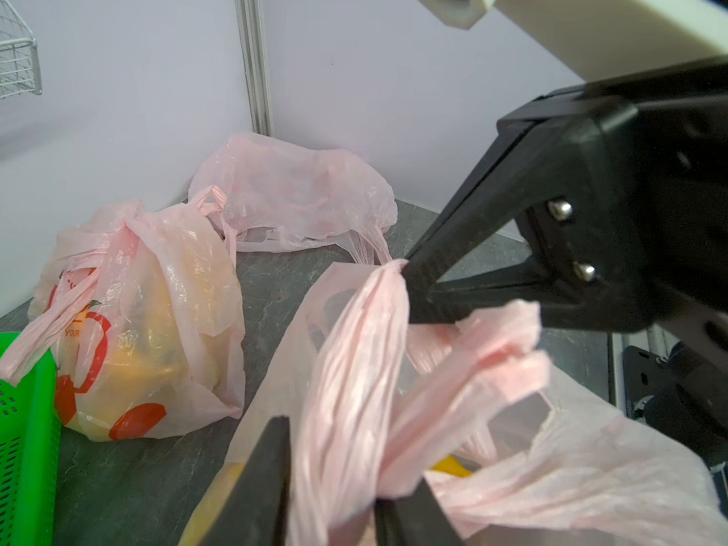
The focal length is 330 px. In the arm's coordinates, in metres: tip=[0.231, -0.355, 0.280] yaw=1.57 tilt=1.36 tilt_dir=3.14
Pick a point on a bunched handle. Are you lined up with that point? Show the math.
Bunched handle: at (353, 364)
Spot straight below the gripper: (323, 434)
Gap right in the image ≈ 0.007 m
Gap up in the image ≈ 0.001 m
Image right, in the arm's axes = (cos(yaw), sin(yaw)) = (cos(1.57), sin(1.57)) = (0.001, 1.000)
Image up, in the arm's axes = (-sin(yaw), cos(yaw)) = (-1.000, 0.001)
Move = gap right × image right + gap up × image up = 0.007 × (0.001, 1.000) + 0.001 × (-1.000, 0.001) = (-0.001, 0.007) m
New position = tip + move = (0.231, -0.355) + (-0.001, 0.007) = (0.230, -0.348) m
Distance to move = √((-0.001)² + 0.007²) = 0.007 m
Lined up (within 0.02 m)? 0.007 < 0.02, so yes
